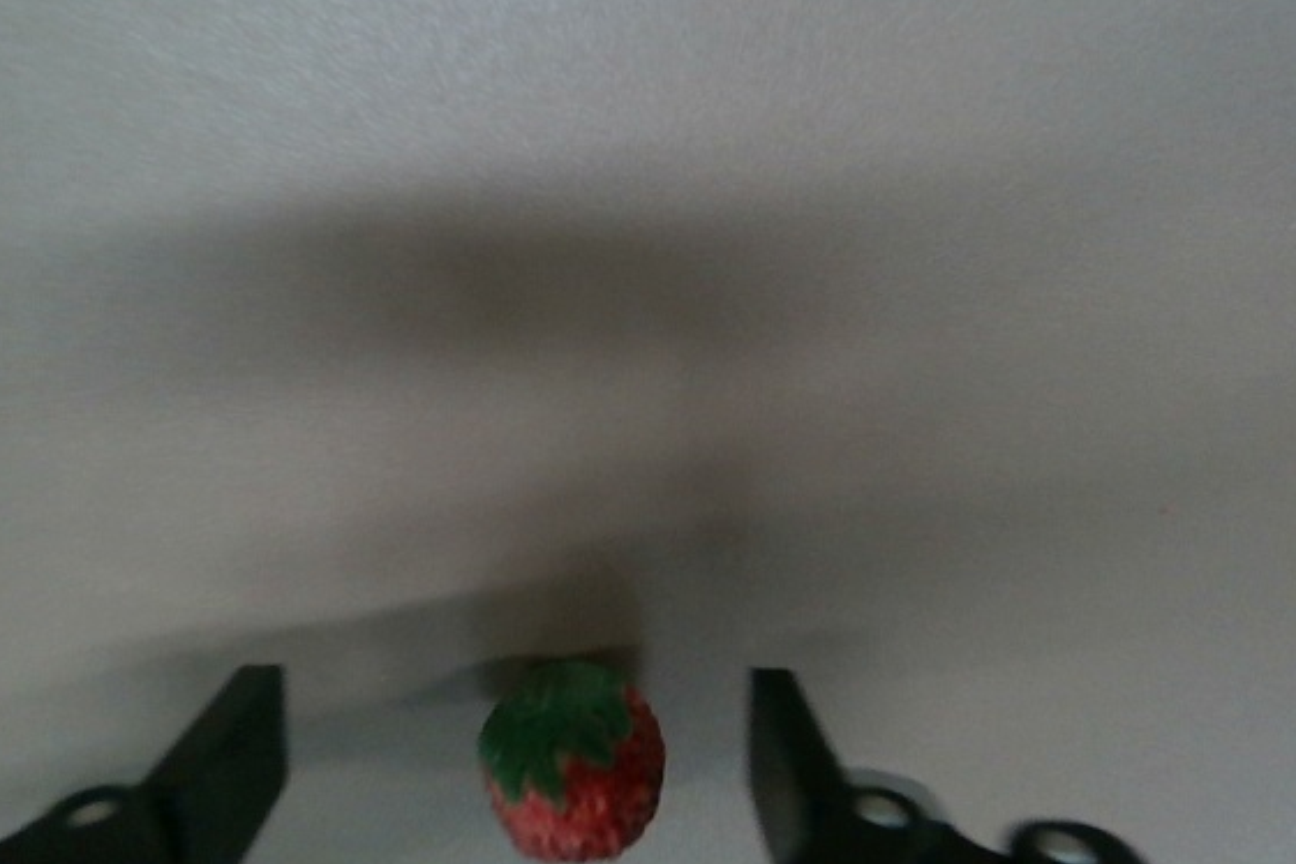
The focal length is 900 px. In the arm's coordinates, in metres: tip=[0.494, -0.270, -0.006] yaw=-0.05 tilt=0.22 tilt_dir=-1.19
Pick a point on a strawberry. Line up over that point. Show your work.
Strawberry: pixel (571, 761)
Where the gripper would land: (517, 697)
Gap right in the image ≈ 0.008 m
Gap up in the image ≈ 0.006 m, after correcting for the viewing angle (in raw pixels, the point is below the landing spot)
Image right, in the arm's axes = (cos(yaw), sin(yaw)) = (cos(-0.05), sin(-0.05)) = (0.999, -0.050)
Image up, in the arm's axes = (-sin(yaw), cos(yaw)) = (0.050, 0.999)
Move = gap right × image right + gap up × image up = 0.008 × (0.999, -0.050) + 0.006 × (0.050, 0.999) = (0.008, 0.006) m
Target = tip + move = (0.494, -0.270) + (0.008, 0.006) = (0.502, -0.264) m
Length of the move = √(0.008² + 0.006²) = 0.010 m
Lined up already (within 0.02 m)? 0.010 < 0.02, so yes
